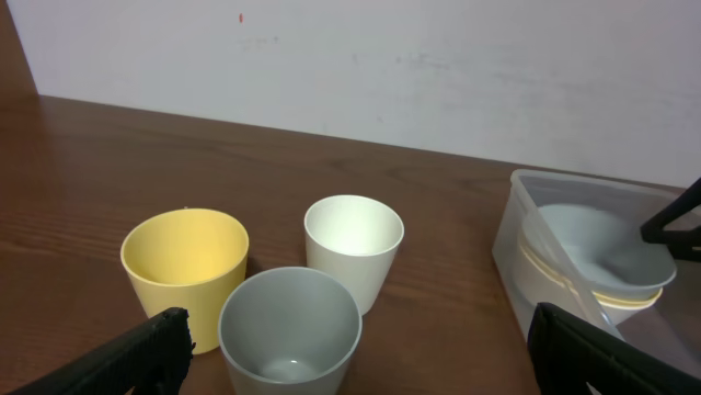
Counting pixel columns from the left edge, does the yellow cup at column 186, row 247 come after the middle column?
no

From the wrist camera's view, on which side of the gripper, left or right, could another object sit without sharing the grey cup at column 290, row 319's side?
right

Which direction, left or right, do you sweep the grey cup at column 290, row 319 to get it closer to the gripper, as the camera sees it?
right

